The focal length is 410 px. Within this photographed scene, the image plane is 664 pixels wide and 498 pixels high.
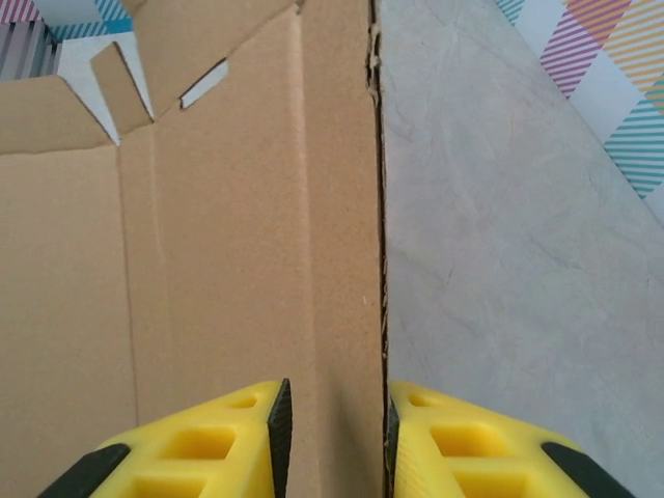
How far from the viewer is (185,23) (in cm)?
17.8

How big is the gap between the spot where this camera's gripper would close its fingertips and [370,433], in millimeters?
14

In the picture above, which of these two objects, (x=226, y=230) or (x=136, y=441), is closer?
(x=136, y=441)

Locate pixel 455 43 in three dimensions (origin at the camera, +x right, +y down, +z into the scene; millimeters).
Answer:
(198, -319, 623)

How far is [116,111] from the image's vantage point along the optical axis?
240 mm

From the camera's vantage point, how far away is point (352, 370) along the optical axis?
0.283 ft

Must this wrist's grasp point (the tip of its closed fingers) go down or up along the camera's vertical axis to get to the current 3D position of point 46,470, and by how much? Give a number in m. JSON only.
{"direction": "down", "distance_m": 0.093}

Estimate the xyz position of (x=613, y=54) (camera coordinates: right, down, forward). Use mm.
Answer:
(337, -231, 475)

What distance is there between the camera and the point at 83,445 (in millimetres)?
233

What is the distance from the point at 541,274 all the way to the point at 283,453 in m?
0.410

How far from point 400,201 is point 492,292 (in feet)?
0.466

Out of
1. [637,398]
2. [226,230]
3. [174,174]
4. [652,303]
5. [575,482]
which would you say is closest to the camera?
[575,482]

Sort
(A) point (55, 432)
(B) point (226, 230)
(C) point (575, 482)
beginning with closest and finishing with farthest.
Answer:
(C) point (575, 482)
(B) point (226, 230)
(A) point (55, 432)

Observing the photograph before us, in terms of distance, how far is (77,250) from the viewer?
241 mm

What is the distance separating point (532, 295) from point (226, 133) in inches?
14.55

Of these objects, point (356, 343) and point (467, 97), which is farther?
point (467, 97)

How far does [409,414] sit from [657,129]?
52.9cm

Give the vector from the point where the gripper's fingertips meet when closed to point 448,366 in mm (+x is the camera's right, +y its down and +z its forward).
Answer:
(112, 74, 287)

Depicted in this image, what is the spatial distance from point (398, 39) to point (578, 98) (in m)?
0.270

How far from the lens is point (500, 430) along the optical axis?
6.7cm

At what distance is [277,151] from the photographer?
0.133 m

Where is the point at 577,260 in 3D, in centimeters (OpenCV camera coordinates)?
(26.8, 1.1, 43.4)

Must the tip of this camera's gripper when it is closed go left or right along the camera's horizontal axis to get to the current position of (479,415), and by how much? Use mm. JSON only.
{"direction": "right", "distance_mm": 26}

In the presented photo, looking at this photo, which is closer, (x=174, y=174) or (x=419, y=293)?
(x=174, y=174)

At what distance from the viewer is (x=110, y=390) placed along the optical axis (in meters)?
0.233

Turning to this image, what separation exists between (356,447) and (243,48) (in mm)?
134

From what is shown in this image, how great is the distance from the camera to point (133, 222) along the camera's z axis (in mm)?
232
